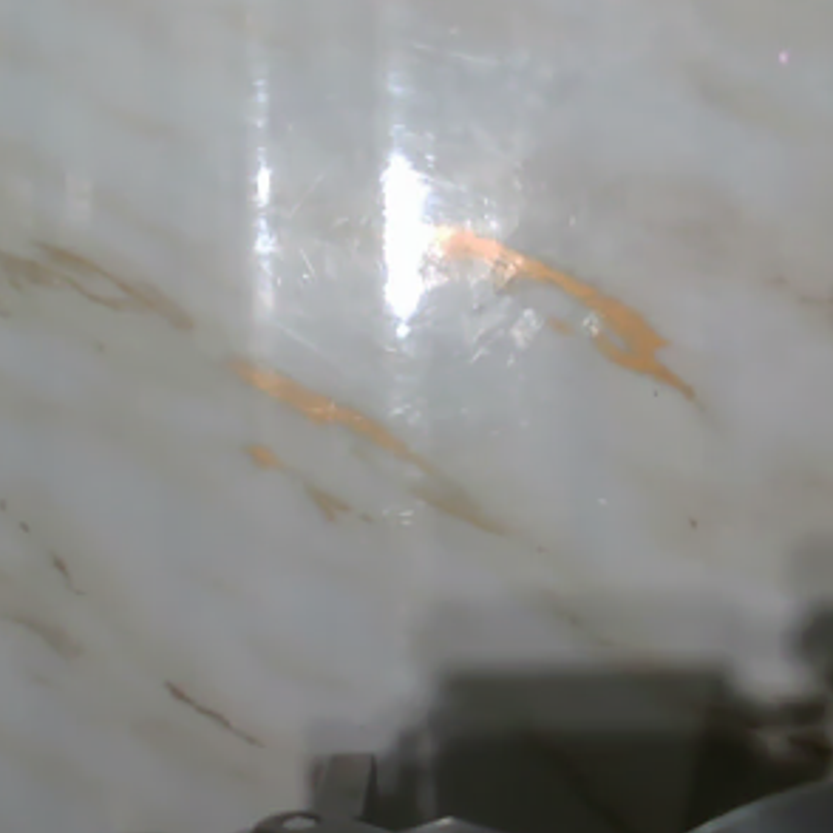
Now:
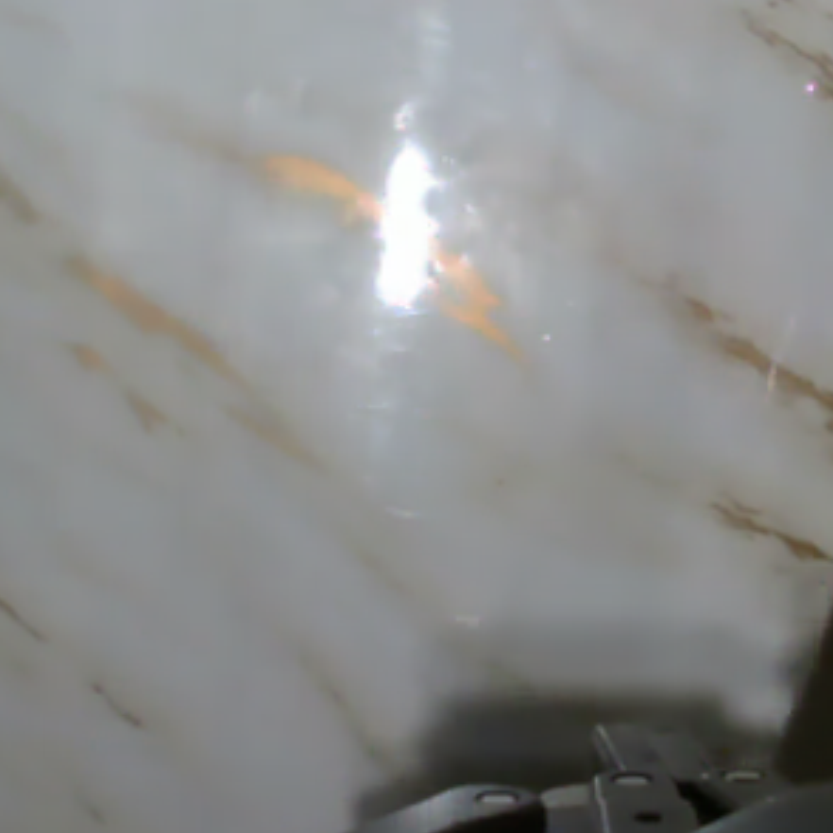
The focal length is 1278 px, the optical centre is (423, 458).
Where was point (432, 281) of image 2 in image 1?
[593, 331]
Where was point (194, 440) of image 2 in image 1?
[375, 524]
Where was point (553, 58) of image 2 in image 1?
[685, 89]
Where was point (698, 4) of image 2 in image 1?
[824, 14]
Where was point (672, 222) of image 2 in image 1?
[829, 236]
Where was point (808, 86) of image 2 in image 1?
out of view
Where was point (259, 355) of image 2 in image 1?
[429, 430]
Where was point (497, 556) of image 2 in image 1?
[697, 599]
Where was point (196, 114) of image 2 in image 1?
[334, 198]
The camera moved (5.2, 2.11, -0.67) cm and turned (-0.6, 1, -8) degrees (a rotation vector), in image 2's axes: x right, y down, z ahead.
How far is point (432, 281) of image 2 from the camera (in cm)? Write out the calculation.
Match in image 1: (593, 331)
Lens distortion: small
Without the rotation = (593, 331) rotated by (0.6, -1, 8) degrees = (587, 341)
Shift in x = 587 − 432 = 155 px
Pixels from centre = 587 − 423 = 164 px
Depth = (focal length × move right − pixels from centre × move ahead) / shift = (1278 × 5.2 − 164 × (-0.67)) / 155 = (6645.6 − (-109.88)) / 155 = 6755.48 / 155 = 43.6 cm
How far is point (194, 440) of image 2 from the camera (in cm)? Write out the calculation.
Match in image 1: (375, 524)
Lens distortion: small
Without the rotation = (375, 524) rotated by (0.6, -1, 8) degrees = (345, 502)
Shift in x = 345 − 194 = 151 px
Pixels from centre = 345 − 423 = -78 px
Depth = (focal length × move right − pixels from centre × move ahead) / shift = (1278 × 5.2 − (-78) × (-0.67)) / 151 = (6645.6 − 52.26) / 151 = 6593.34 / 151 = 43.7 cm
